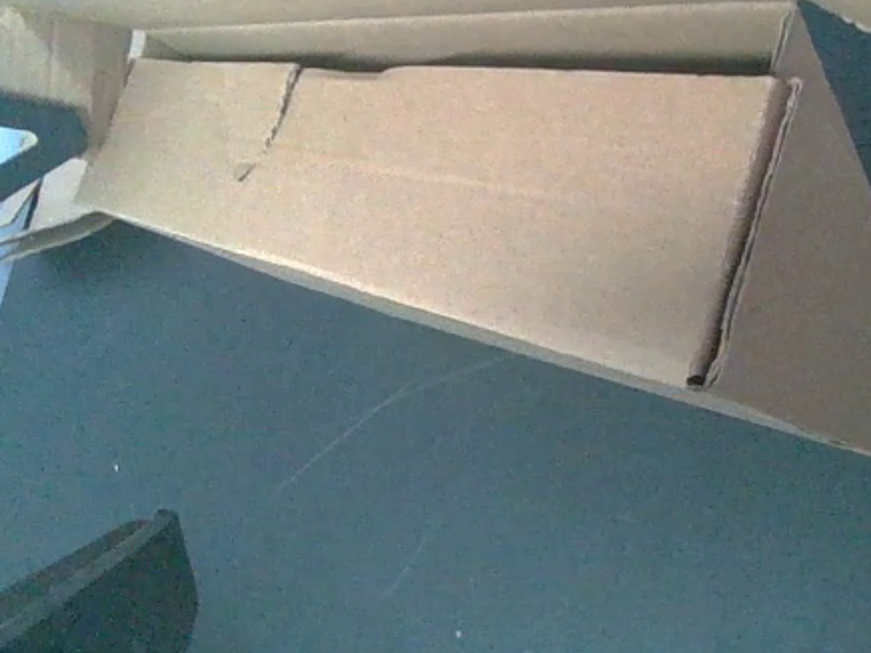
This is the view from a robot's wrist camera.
whats the distance to the box located at (x=620, y=102) from the gripper fingers
[A] 40.5 cm
[B] 84.8 cm
[C] 19.3 cm
[D] 9.2 cm
D
